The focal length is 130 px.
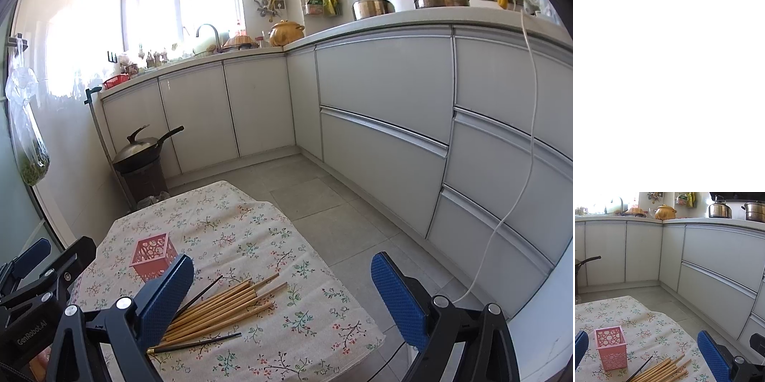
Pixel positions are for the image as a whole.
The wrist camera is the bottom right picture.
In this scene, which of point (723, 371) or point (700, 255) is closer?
point (723, 371)

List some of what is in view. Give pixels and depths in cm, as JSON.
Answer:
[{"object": "pink perforated holder", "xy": [611, 352], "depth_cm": 27.5}, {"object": "floral tablecloth", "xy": [604, 318], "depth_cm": 49.1}]

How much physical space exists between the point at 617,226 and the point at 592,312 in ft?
3.09

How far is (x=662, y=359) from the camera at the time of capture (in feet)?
1.20

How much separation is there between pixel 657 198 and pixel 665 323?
1887 mm

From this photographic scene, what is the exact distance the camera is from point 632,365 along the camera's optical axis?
32.5 cm

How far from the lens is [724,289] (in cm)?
83.7

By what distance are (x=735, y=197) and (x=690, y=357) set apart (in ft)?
4.93

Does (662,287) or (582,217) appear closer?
(582,217)

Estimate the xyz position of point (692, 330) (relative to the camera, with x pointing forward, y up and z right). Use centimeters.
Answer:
(94.4, -31.0, 17.1)

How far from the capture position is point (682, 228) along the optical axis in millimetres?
1124

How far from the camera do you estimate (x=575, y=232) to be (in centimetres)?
92.5

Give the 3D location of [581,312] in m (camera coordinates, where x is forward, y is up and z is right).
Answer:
(0.487, -0.111, -0.379)

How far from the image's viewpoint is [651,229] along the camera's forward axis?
1324 millimetres

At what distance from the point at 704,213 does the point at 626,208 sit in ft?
3.31

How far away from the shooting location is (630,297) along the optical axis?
69.5 cm

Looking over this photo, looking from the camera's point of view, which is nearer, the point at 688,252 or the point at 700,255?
the point at 700,255

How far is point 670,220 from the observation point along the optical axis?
1.22 meters
